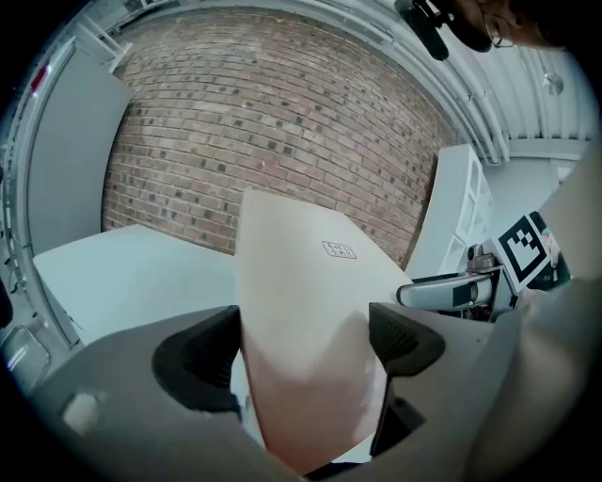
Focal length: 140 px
Which of the spot at pixel (405, 219) and the brick wall at (281, 123) is the camera farther from?
spot at pixel (405, 219)
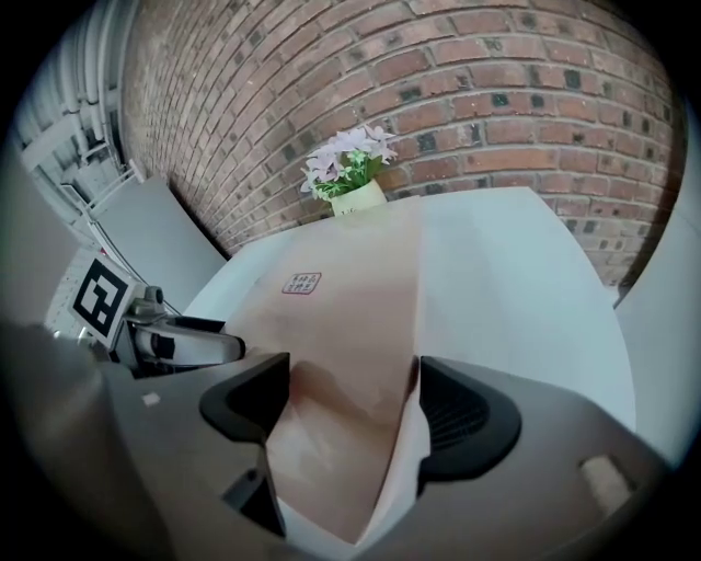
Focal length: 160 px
Which of the spot at pixel (398, 252) and the spot at pixel (383, 405) is the camera farther from?
spot at pixel (398, 252)
